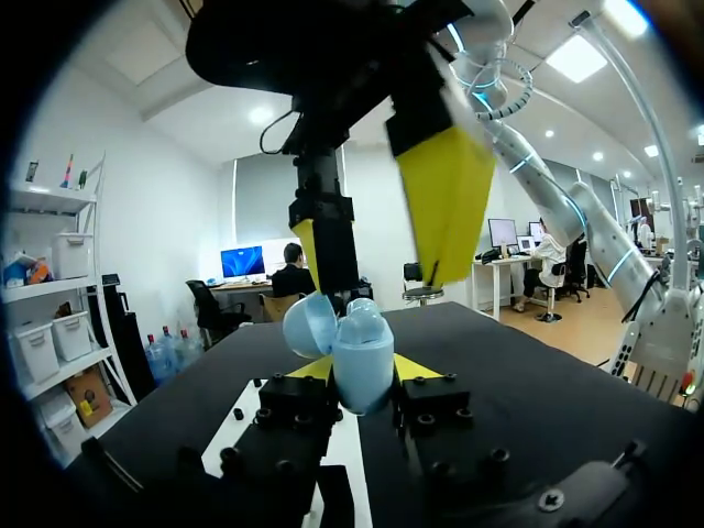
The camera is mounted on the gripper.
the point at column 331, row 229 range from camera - 0.4 feet.
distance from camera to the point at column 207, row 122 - 5.5 feet.
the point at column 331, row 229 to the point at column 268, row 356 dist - 1.3 feet.
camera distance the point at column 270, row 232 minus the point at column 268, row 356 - 8.0 feet.
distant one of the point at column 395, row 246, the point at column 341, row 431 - The point at column 395, row 246.
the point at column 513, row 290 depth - 9.2 feet.
